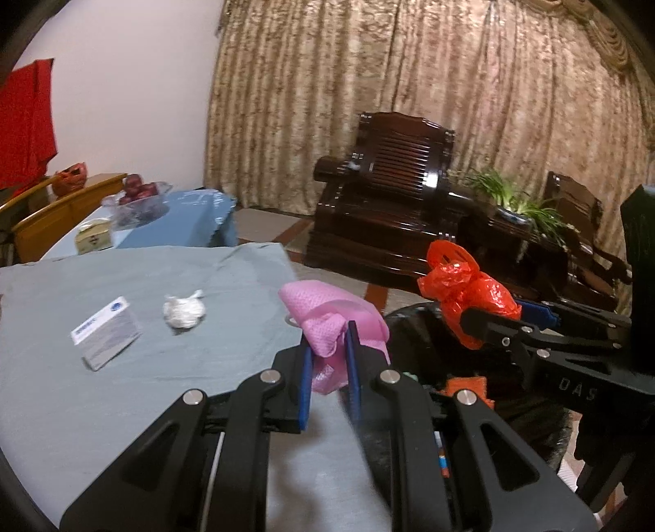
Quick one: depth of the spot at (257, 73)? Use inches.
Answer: 67.0
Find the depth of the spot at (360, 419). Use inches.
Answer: 2.4
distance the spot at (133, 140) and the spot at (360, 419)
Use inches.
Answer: 86.9
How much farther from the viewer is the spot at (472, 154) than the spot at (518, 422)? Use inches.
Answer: 50.4
